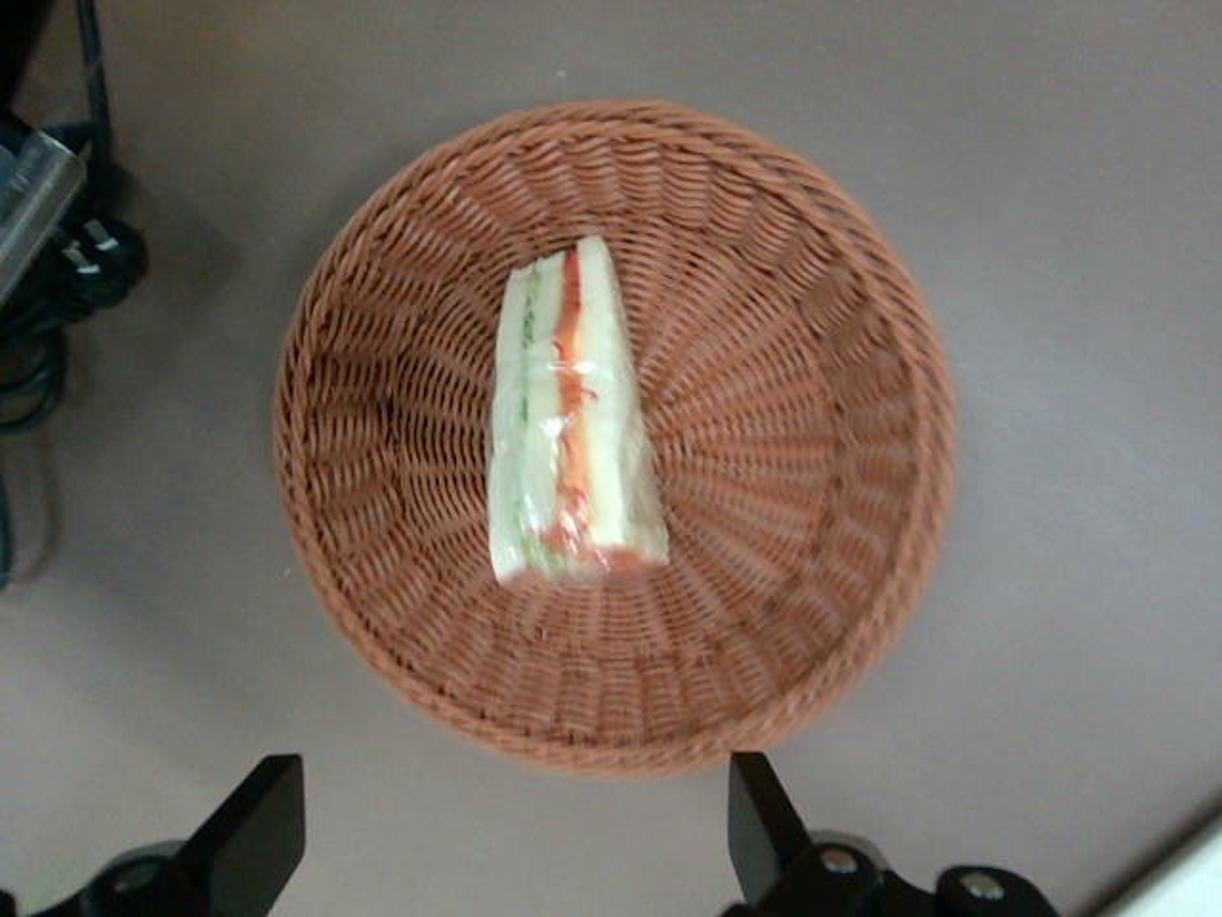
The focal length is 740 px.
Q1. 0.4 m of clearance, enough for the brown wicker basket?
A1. Yes.

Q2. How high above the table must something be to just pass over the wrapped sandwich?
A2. 0.13 m.

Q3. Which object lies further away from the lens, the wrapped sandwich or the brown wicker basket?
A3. The brown wicker basket.

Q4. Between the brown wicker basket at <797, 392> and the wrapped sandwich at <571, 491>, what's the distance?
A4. 0.14 m.

